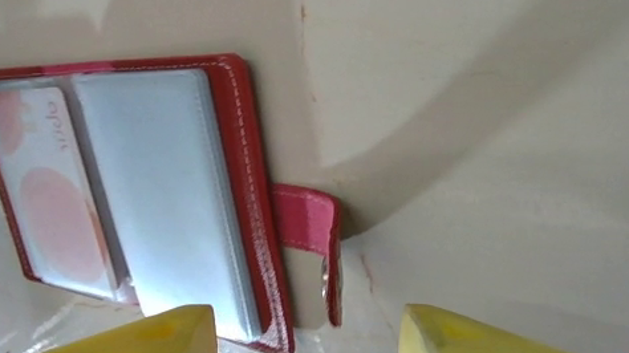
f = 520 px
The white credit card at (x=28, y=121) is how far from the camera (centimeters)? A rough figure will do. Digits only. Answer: 21
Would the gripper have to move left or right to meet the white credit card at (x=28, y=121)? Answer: left
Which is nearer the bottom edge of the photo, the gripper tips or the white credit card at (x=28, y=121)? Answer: the gripper tips
